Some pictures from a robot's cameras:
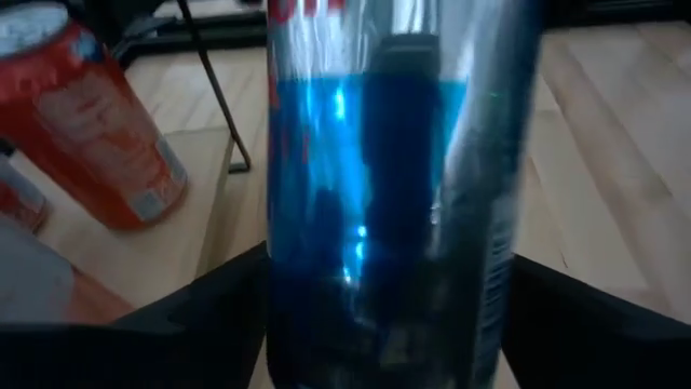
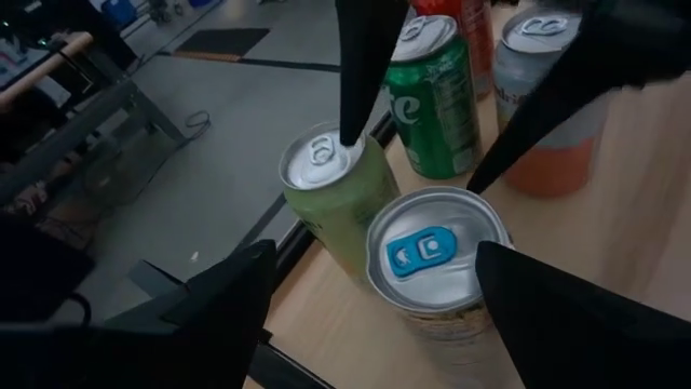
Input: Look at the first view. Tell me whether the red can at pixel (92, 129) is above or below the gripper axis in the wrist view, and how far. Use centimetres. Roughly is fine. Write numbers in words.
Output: three centimetres up
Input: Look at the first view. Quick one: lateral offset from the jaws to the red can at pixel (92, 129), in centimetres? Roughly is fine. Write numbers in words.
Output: fourteen centimetres left
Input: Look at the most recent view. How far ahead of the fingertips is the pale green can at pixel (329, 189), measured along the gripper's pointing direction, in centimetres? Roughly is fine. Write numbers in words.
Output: eight centimetres
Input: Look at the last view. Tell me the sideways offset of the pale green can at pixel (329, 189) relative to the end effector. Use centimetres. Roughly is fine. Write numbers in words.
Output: two centimetres left
